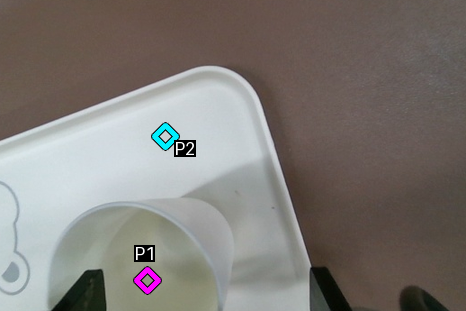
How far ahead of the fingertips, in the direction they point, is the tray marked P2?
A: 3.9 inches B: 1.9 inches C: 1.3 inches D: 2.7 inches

D

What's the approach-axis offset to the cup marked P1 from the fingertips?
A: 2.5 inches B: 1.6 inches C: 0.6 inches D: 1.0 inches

B

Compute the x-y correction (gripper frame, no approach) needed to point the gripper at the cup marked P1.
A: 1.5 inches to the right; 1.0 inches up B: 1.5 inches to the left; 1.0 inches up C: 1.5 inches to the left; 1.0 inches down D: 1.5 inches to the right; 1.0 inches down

C

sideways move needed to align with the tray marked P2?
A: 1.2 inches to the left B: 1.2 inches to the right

A

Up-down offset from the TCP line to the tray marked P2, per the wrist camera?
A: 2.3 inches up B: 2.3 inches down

A

